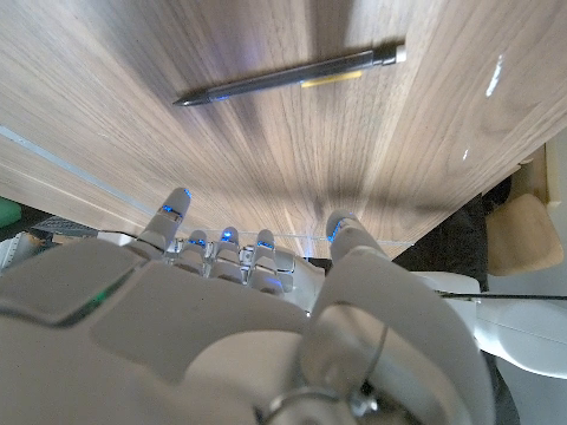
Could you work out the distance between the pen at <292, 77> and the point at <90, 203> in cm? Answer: Approx. 45 cm.
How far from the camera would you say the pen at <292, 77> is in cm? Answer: Approx. 15 cm.
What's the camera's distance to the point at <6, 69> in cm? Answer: Approx. 17 cm.
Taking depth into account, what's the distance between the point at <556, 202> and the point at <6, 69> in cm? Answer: Approx. 113 cm.
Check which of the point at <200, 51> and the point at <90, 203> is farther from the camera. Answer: The point at <90, 203>.
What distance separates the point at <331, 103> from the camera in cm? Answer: Approx. 17 cm.
